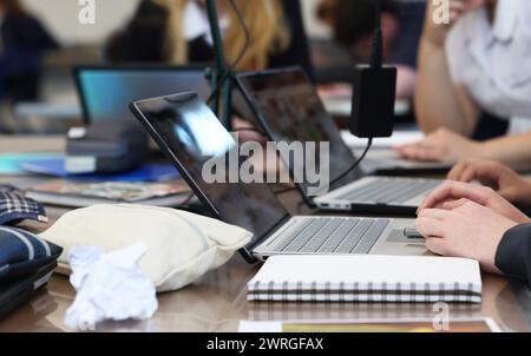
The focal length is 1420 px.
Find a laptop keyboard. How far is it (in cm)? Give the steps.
Pixel: (334, 236)
Opposite edges: (277, 246), (386, 226)
Apparent span = sqrt((386 - 277)**2 + (246 - 226)**2) = 111 px
Real span ~ 13.2 cm
Depth = focal length * real span / apparent span = 1420 * 13.2 / 111 = 168.9 cm
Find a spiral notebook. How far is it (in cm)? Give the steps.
Pixel: (367, 281)
Opposite edges: (251, 281), (480, 281)
Apparent span = 480 - 251 = 229 px
Real span ~ 23.4 cm
Depth = focal length * real span / apparent span = 1420 * 23.4 / 229 = 145.1 cm
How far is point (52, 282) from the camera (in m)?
1.541
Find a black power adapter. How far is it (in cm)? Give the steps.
Pixel: (373, 101)
Opposite edges: (369, 137), (377, 67)
Apparent span = sqrt((377 - 369)**2 + (137 - 67)**2) = 70 px
Real span ~ 8.8 cm
Depth = focal length * real span / apparent span = 1420 * 8.8 / 70 = 178.5 cm
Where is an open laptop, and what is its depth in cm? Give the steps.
Pixel: (256, 198)
Opposite edges: (131, 109), (424, 252)
Apparent span = sqrt((424 - 131)**2 + (252 - 109)**2) = 326 px
Real span ~ 38.8 cm
Depth = focal length * real span / apparent span = 1420 * 38.8 / 326 = 169.0 cm
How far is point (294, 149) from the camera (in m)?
2.009
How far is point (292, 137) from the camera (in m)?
2.029
